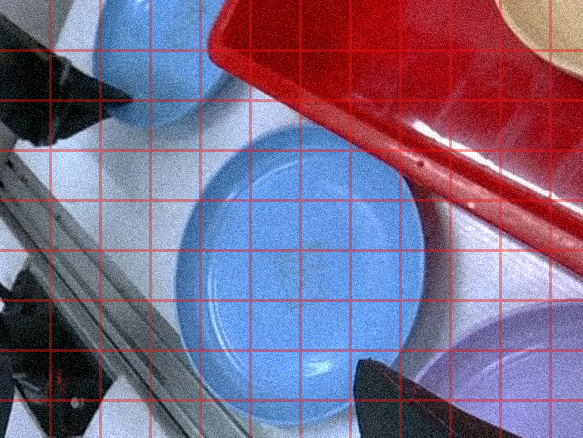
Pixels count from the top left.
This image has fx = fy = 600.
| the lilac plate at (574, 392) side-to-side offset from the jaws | Right by 7.5 inches |
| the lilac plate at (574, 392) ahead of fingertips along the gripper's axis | 2.9 inches |
